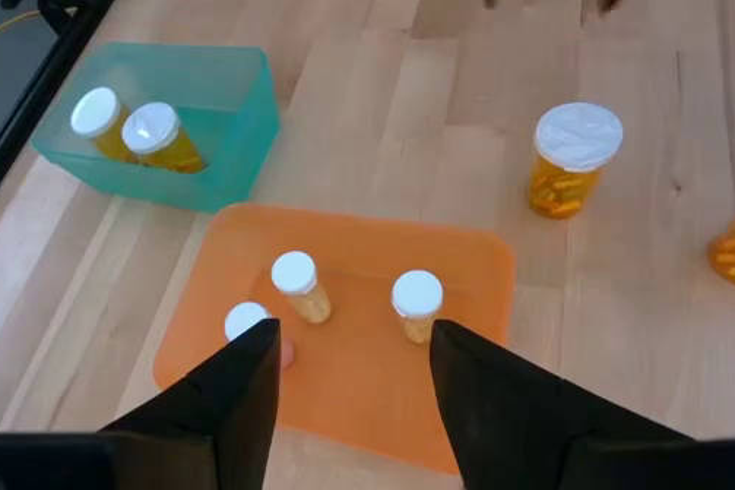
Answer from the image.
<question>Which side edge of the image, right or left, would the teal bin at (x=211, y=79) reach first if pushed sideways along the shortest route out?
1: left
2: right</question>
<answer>1</answer>
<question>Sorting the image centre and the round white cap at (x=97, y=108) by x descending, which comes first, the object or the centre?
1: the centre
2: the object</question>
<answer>1</answer>
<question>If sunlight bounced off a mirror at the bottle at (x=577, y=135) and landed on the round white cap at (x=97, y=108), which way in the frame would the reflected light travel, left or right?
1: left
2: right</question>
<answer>1</answer>
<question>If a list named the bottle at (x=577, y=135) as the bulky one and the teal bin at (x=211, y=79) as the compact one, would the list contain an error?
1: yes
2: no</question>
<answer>1</answer>
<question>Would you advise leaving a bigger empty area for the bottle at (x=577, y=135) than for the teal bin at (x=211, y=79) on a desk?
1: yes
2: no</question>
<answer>2</answer>
